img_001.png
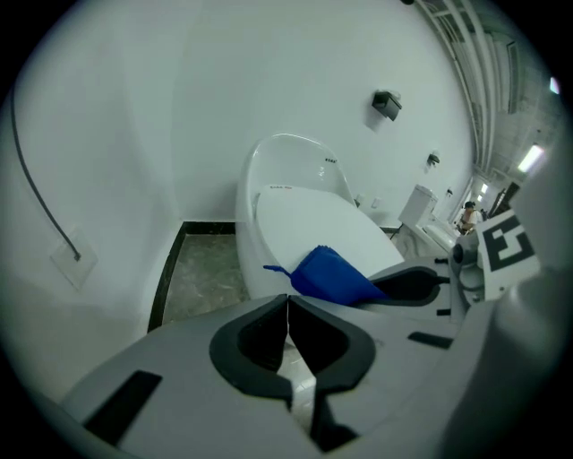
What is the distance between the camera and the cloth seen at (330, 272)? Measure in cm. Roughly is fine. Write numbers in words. Fourteen centimetres
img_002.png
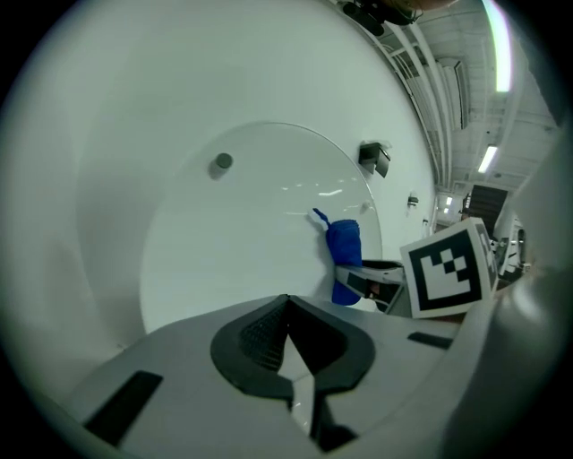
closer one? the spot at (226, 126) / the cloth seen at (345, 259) The cloth seen at (345, 259)
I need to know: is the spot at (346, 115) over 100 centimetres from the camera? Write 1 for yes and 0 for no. 0
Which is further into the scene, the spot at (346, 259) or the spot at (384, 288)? The spot at (346, 259)
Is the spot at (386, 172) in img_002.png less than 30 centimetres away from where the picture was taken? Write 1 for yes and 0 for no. 0
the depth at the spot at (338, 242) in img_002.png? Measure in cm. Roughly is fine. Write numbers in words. Nineteen centimetres
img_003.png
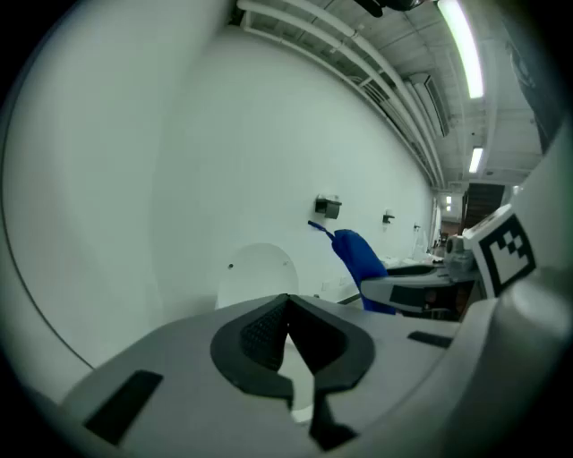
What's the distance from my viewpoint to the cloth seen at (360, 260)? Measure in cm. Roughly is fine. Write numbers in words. Fifteen centimetres
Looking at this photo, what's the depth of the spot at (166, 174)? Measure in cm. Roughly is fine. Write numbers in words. Fifty-five centimetres
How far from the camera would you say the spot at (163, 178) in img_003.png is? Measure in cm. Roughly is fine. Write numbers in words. Fifty-five centimetres
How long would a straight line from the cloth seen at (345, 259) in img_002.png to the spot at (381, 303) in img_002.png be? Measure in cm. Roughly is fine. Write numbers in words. Eight centimetres
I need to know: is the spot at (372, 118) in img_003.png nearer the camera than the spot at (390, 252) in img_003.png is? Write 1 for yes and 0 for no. 1
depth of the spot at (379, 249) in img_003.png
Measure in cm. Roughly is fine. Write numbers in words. One hundred fifty centimetres
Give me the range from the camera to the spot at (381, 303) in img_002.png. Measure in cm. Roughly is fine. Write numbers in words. Thirteen centimetres
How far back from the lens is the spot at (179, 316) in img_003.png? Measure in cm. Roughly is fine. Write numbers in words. Sixty-six centimetres
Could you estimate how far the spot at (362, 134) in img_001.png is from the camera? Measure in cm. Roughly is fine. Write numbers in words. Sixty-eight centimetres
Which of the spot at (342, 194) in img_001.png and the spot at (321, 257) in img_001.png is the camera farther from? The spot at (342, 194) in img_001.png
